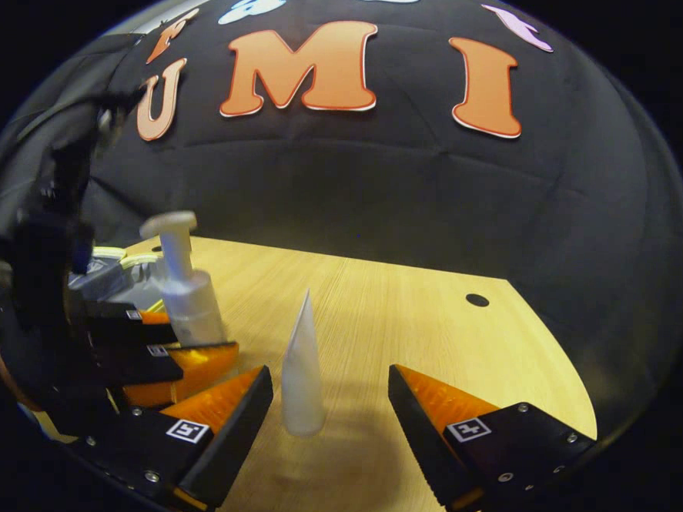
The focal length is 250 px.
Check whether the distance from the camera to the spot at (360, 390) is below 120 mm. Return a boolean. false
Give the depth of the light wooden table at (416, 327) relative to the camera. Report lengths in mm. around 360 mm
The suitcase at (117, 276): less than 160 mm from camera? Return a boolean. false
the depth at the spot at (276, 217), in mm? around 594 mm
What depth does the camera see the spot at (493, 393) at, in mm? around 223 mm
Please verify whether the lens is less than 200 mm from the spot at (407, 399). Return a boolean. true
